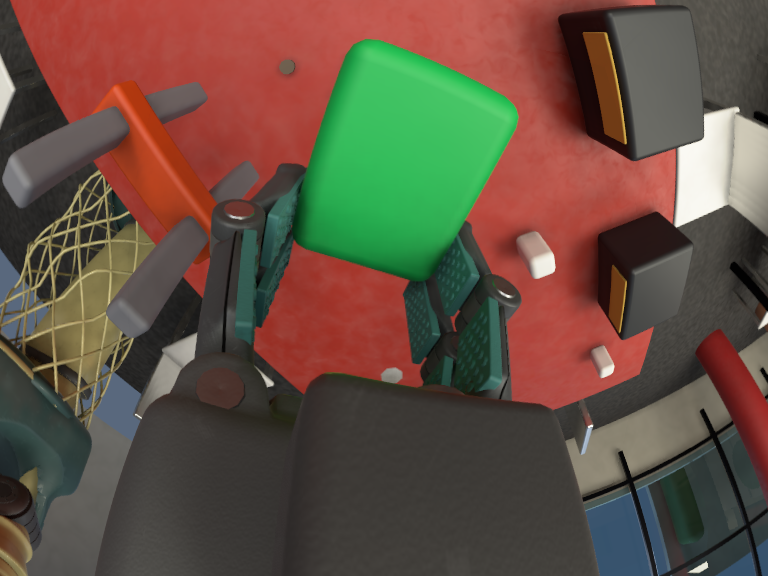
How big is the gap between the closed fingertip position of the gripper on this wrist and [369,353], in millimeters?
687

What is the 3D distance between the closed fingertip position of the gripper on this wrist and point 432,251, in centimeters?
3.2

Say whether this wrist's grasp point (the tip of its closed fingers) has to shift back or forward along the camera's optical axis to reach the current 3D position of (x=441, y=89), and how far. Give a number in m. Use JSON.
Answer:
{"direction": "back", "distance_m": 0.053}

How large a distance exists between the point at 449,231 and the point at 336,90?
6.1 centimetres

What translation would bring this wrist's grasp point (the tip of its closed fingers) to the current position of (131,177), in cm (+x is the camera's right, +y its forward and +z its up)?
(-20.5, 7.3, 8.1)

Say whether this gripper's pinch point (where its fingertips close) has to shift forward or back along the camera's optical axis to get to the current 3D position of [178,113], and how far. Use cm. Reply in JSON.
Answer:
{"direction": "forward", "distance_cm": 11.8}

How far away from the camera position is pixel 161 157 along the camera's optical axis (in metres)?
0.203

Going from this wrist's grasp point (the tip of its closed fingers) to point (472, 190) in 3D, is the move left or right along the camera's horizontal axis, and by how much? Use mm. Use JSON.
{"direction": "right", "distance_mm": 40}

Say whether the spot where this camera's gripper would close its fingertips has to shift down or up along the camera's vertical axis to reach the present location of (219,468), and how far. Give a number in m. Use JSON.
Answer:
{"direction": "down", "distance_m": 0.037}

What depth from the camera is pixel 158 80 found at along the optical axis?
0.374 metres

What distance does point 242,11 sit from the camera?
326 millimetres

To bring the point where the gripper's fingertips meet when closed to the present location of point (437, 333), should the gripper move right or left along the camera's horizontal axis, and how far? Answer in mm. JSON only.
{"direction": "right", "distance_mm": 30}

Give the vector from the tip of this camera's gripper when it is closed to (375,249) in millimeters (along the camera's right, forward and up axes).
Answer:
(7, -17, 1)

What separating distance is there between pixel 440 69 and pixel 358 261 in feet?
0.241

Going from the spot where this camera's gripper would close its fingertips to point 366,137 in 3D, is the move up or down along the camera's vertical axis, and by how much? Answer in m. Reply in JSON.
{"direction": "up", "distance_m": 0.032}

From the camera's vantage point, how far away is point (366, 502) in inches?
0.82

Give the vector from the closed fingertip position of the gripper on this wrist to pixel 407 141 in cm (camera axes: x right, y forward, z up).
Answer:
(1.7, -4.2, 3.2)

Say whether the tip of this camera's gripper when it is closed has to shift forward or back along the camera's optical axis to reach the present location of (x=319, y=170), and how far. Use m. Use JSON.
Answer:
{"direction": "back", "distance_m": 0.036}

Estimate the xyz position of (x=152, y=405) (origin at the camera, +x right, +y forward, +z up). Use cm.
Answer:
(-3.5, 3.9, -1.8)

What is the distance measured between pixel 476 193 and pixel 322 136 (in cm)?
5.4
